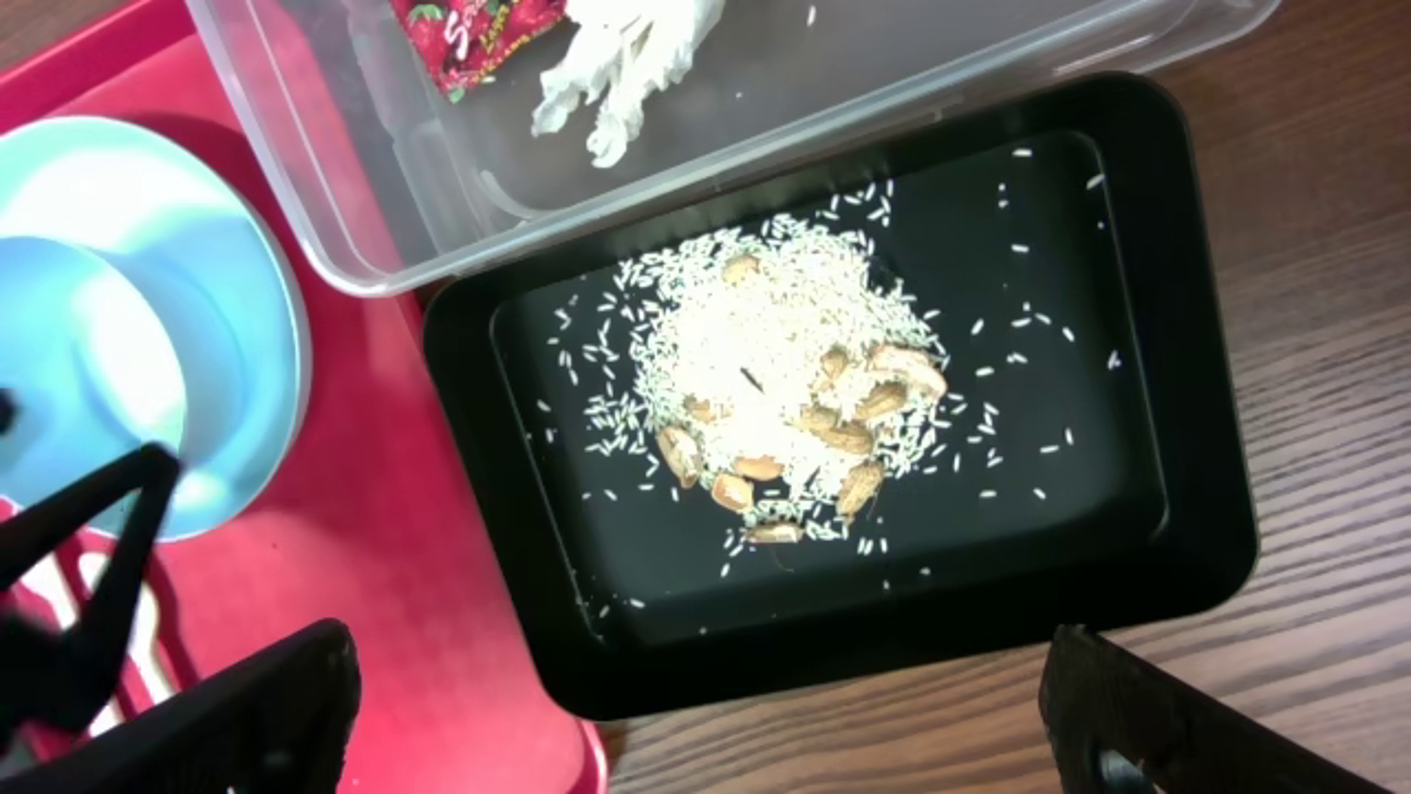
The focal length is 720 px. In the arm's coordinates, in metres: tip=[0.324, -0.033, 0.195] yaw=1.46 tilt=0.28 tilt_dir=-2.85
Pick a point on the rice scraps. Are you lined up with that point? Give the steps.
Rice scraps: at (770, 387)
Where the gripper would land: (755, 399)
Gap right in the image ≈ 0.005 m
Gap up in the image ≈ 0.006 m
Image right, in the arm's axes = (cos(yaw), sin(yaw)) = (cos(1.46), sin(1.46)) = (0.111, 0.994)
Image up, in the arm's axes = (-sin(yaw), cos(yaw)) = (-0.994, 0.111)
Move = gap right × image right + gap up × image up = 0.005 × (0.111, 0.994) + 0.006 × (-0.994, 0.111) = (-0.005, 0.006) m
Target = tip + move = (0.324, -0.033) + (-0.005, 0.006) = (0.319, -0.027) m
Length of the move = √((-0.005)² + 0.006²) = 0.008 m
Lined up (within 0.02 m)? 0.008 < 0.02, so yes
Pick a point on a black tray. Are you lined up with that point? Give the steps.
Black tray: at (1147, 486)
Where the gripper would land: (755, 399)
Gap right in the image ≈ 0.153 m
Gap up in the image ≈ -0.030 m
Image right, in the arm's axes = (cos(yaw), sin(yaw)) = (cos(1.46), sin(1.46)) = (0.111, 0.994)
Image up, in the arm's axes = (-sin(yaw), cos(yaw)) = (-0.994, 0.111)
Move = gap right × image right + gap up × image up = 0.153 × (0.111, 0.994) + (-0.030) × (-0.994, 0.111) = (0.047, 0.149) m
Target = tip + move = (0.324, -0.033) + (0.047, 0.149) = (0.371, 0.116) m
Length of the move = √(0.047² + 0.149²) = 0.156 m
Lined up (within 0.02 m)? 0.156 ≥ 0.02, so no
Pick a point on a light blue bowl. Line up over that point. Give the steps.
Light blue bowl: at (80, 351)
Where the gripper would land: (755, 399)
Gap right in the image ≈ -0.312 m
Gap up in the image ≈ 0.013 m
Image right, in the arm's axes = (cos(yaw), sin(yaw)) = (cos(1.46), sin(1.46)) = (0.111, 0.994)
Image up, in the arm's axes = (-sin(yaw), cos(yaw)) = (-0.994, 0.111)
Move = gap right × image right + gap up × image up = -0.312 × (0.111, 0.994) + 0.013 × (-0.994, 0.111) = (-0.048, -0.309) m
Target = tip + move = (0.324, -0.033) + (-0.048, -0.309) = (0.276, -0.342) m
Length of the move = √((-0.048)² + (-0.309)²) = 0.313 m
Lined up before the move (within 0.02 m)? 0.313 ≥ 0.02, so no
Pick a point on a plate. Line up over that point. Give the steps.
Plate: at (232, 287)
Where the gripper would land: (755, 399)
Gap right in the image ≈ -0.222 m
Gap up in the image ≈ 0.043 m
Image right, in the arm's axes = (cos(yaw), sin(yaw)) = (cos(1.46), sin(1.46)) = (0.111, 0.994)
Image up, in the arm's axes = (-sin(yaw), cos(yaw)) = (-0.994, 0.111)
Move = gap right × image right + gap up × image up = -0.222 × (0.111, 0.994) + 0.043 × (-0.994, 0.111) = (-0.067, -0.216) m
Target = tip + move = (0.324, -0.033) + (-0.067, -0.216) = (0.257, -0.249) m
Length of the move = √((-0.067)² + (-0.216)²) = 0.226 m
Lined up before the move (within 0.02 m)? 0.226 ≥ 0.02, so no
